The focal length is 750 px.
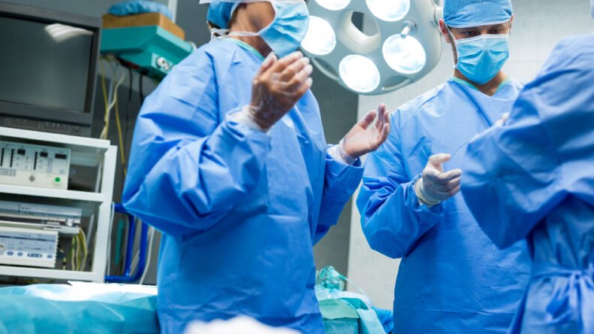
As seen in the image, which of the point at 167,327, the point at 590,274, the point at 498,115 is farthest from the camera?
the point at 498,115

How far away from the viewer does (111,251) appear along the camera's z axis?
6.16 metres

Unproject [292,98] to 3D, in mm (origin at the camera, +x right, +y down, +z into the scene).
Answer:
(-8, -126, 1375)

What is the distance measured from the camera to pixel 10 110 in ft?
10.3

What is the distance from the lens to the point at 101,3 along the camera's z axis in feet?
17.1

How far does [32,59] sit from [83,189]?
350 cm

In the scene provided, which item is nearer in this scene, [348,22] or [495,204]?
[495,204]

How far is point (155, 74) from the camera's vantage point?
167 inches

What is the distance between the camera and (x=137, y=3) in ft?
13.0

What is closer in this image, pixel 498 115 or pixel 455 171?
pixel 455 171

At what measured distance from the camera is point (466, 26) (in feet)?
6.73

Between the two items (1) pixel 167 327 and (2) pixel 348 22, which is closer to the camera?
(1) pixel 167 327

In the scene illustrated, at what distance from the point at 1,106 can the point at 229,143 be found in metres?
2.05

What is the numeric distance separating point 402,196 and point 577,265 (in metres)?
0.71

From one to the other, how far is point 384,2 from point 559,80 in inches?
49.6

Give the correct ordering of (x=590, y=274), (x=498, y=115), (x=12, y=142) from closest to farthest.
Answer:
1. (x=590, y=274)
2. (x=498, y=115)
3. (x=12, y=142)

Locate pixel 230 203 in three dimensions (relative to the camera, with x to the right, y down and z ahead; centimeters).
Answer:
(-12, 7, 140)

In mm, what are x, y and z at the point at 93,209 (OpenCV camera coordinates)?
(-868, 183, 3261)

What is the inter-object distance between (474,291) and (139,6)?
8.97 feet

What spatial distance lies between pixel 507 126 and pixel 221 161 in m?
0.52

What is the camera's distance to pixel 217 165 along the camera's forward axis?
1376mm

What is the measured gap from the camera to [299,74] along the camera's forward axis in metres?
1.38

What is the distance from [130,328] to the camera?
1546mm
